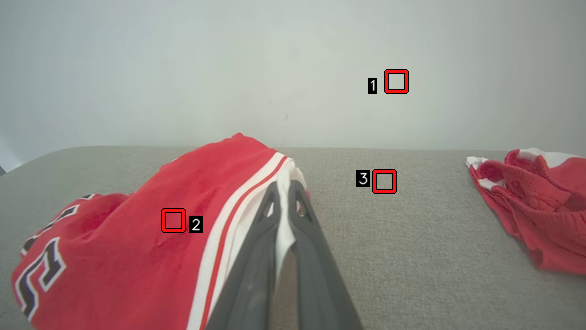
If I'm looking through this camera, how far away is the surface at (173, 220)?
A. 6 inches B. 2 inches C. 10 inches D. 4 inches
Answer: A. 6 inches
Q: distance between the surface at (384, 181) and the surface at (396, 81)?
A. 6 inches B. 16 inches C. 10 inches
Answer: C. 10 inches
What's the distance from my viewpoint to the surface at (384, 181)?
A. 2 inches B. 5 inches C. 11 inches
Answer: C. 11 inches
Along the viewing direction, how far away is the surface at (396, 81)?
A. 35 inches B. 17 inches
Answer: B. 17 inches
